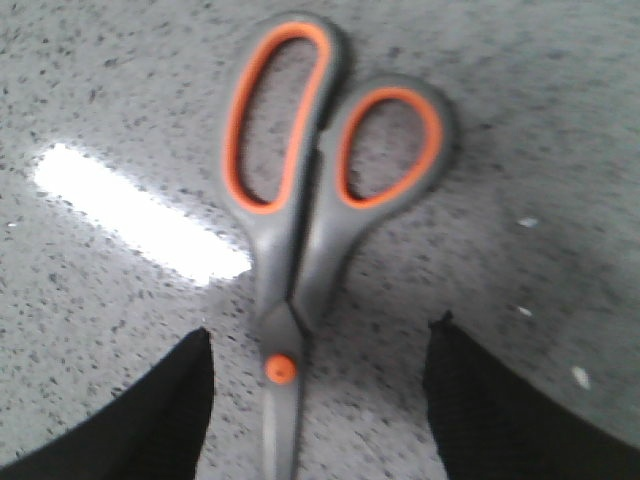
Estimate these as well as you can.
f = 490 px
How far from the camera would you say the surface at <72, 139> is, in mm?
177 millimetres
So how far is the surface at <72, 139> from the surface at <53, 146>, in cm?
0.7 centimetres
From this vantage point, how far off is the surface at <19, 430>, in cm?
18.3 centimetres
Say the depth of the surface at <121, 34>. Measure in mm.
175 millimetres
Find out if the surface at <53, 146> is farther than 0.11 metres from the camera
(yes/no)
Yes
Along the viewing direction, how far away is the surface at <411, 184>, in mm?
165 millimetres
